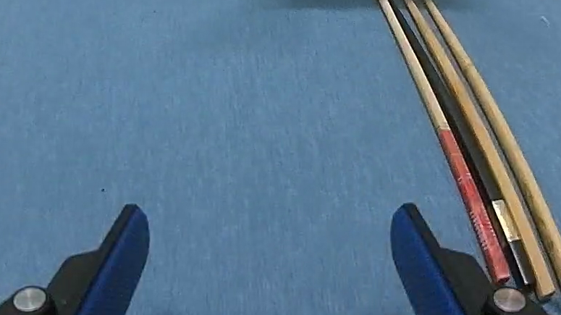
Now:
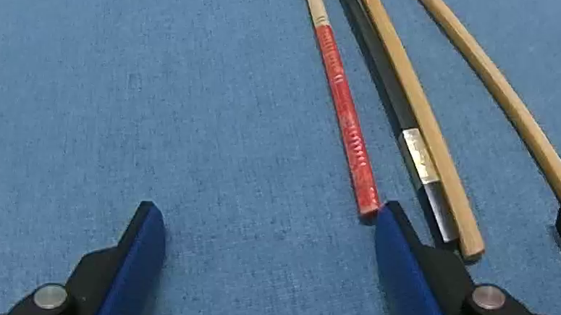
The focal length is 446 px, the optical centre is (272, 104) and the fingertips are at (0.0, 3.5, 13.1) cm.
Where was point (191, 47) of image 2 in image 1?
[319, 130]
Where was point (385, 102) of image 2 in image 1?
[478, 181]
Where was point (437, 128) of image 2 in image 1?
[517, 198]
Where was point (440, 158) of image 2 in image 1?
[520, 221]
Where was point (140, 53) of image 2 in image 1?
[276, 133]
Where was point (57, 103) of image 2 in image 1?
[204, 170]
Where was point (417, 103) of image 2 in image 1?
[502, 181]
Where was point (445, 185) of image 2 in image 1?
[524, 242]
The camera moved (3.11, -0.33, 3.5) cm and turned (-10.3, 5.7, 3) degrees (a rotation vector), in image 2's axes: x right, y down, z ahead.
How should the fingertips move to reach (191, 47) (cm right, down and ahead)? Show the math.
Same point in image 1: (319, 130)
Lens distortion: small
With the camera's turn undone = (319, 130) rotated by (10.3, -5.7, -3) degrees = (274, 48)
Disparity in x = 274 - 191 = 83 px
Pixels from centre = 274 - 272 = 2 px
Depth = (focal length * move right - pixels from centre * move ahead) / disparity = (446 * 3.11 - 2 * 3.5) / 83 = (1387.06 - 7) / 83 = 1380.06 / 83 = 16.6 cm
Right of the camera = (x - centre x) * depth / focal length = (191 - 272) * 16.6 / 446 = -3.0 cm
Down from the camera = (y - centre y) * depth / focal length = (47 - 104) * 16.6 / 446 = -2.1 cm
From the fingertips = (right, down, depth) - fingertips = (-3.0, -2.1, 16.6) - (0.0, 3.5, 13.1) = (-3.0, -5.6, 3.5) cm
If I closed now, would that point be between the fingertips? no
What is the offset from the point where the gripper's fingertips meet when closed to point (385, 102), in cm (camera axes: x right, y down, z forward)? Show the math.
Same point in image 1: (478, 181)
Lens distortion: too large to triangulate
Depth: about 14.4 cm
Right of the camera = (x - centre x) * depth / focal length = (385 - 272) * 14.4 / 446 = 3.6 cm
Down from the camera = (y - centre y) * depth / focal length = (102 - 104) * 14.4 / 446 = -0.1 cm
From the fingertips = (right, down, depth) - fingertips = (3.6, -0.1, 14.4) - (0.0, 3.5, 13.1) = (3.6, -3.6, 1.3) cm
If I closed now, would that point be between the fingertips? no
